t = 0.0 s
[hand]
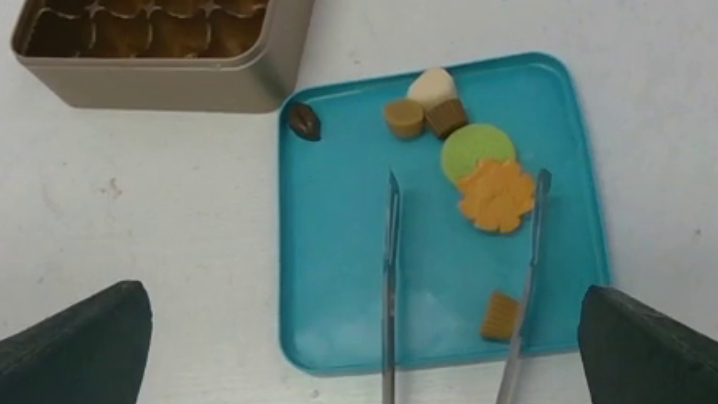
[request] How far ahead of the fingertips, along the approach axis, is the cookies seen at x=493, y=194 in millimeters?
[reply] roughly 182 millimetres
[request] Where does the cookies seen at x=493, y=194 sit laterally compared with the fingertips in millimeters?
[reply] 69 millimetres to the right
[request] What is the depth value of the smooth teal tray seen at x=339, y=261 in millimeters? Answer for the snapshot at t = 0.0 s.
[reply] roughly 425 millimetres
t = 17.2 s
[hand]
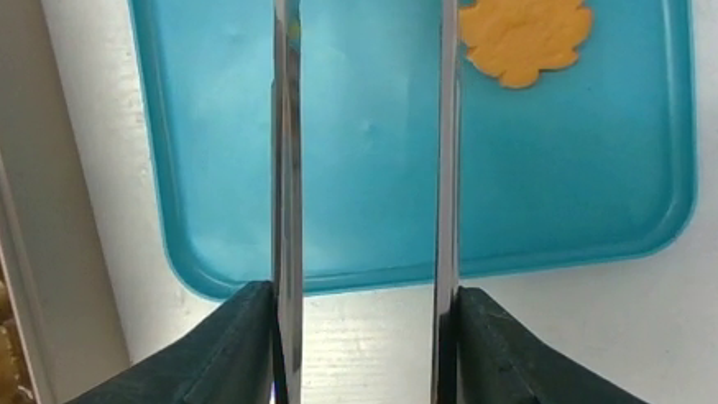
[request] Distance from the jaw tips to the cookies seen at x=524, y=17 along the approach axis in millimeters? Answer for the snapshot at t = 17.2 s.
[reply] roughly 112 millimetres
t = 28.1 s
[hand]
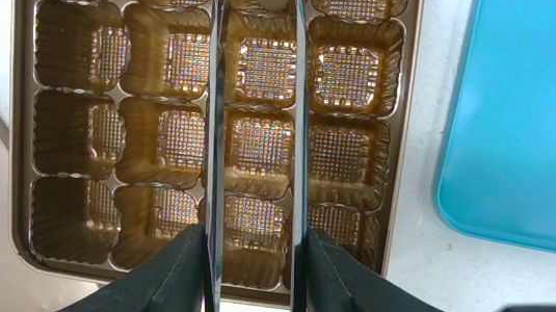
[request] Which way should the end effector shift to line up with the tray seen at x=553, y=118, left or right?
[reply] right
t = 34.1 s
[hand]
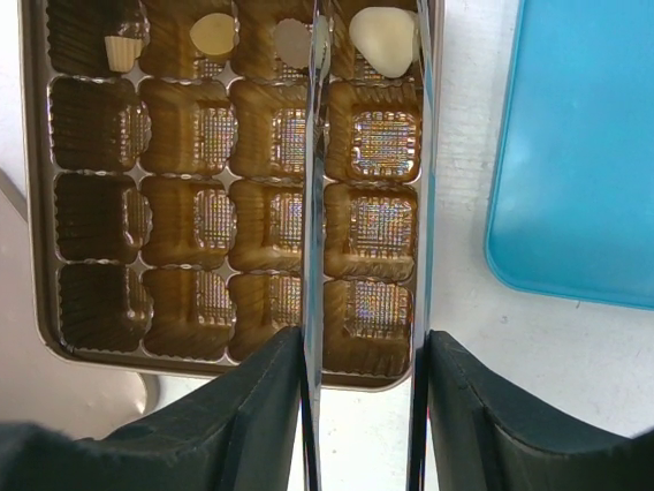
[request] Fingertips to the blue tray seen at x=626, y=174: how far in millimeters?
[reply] roughly 174 millimetres
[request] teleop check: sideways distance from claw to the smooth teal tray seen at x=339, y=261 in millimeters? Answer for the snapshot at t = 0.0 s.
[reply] 18 millimetres to the left
